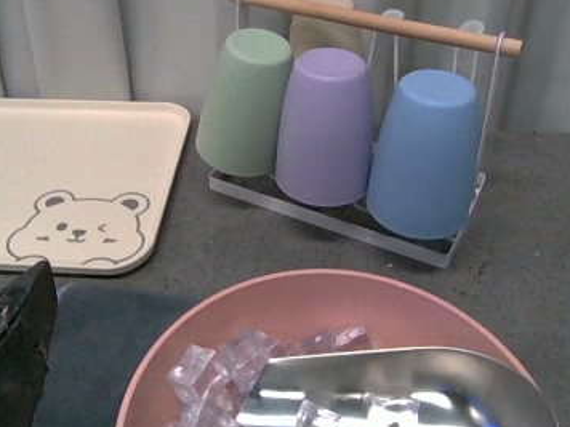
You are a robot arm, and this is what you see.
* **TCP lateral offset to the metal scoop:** 9.3 cm right
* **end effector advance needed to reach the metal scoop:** 12.0 cm
